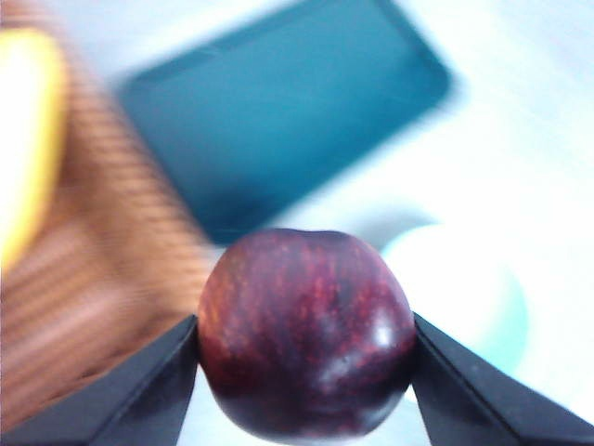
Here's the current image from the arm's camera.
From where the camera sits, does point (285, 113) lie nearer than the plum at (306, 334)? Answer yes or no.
No

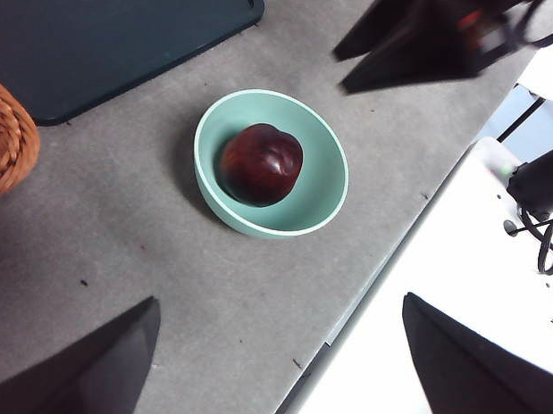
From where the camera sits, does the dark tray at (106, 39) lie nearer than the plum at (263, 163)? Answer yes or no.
No

